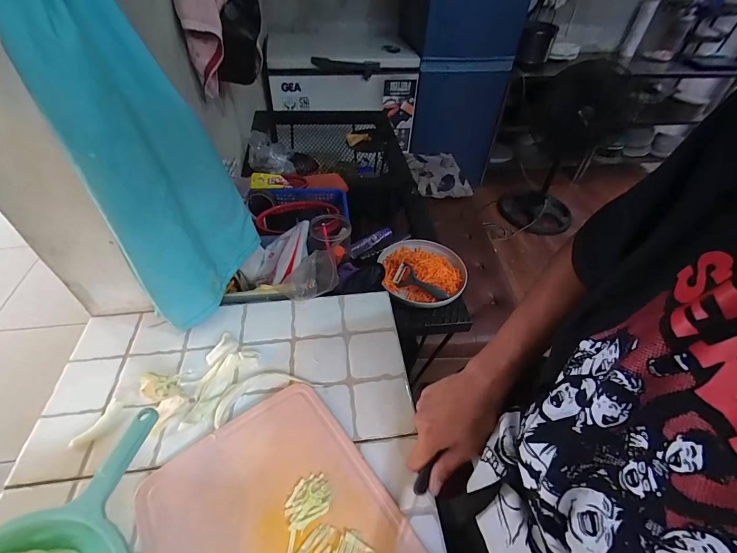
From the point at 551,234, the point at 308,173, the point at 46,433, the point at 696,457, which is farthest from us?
the point at 551,234

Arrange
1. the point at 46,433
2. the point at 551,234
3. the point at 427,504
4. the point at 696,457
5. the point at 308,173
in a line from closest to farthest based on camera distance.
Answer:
the point at 696,457, the point at 427,504, the point at 46,433, the point at 308,173, the point at 551,234

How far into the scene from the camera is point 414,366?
1.235 metres

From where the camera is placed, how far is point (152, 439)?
1.463ft

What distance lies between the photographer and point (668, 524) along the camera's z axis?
0.655ft

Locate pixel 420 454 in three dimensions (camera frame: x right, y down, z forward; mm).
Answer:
(58, 200, 393)

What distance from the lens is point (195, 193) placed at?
500 mm

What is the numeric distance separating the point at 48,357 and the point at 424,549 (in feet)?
6.558

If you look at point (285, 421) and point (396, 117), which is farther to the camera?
point (396, 117)

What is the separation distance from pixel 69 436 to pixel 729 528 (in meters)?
0.636

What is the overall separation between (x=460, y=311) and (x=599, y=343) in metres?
0.545

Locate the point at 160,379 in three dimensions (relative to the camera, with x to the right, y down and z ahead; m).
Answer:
(-0.280, 0.139, 0.472)

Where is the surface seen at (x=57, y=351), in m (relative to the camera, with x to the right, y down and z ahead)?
(-1.470, 0.354, 1.657)

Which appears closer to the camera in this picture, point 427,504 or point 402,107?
point 427,504

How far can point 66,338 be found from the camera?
1683 mm

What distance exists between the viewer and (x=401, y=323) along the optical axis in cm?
80.1

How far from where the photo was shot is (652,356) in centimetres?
21.4

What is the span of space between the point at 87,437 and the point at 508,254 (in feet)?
7.035

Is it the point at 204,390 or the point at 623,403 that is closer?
the point at 623,403

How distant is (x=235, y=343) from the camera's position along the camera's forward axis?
53.7 centimetres

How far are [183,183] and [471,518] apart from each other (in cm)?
53.0

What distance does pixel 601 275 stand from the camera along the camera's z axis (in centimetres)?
37.1

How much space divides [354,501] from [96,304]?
49.4cm
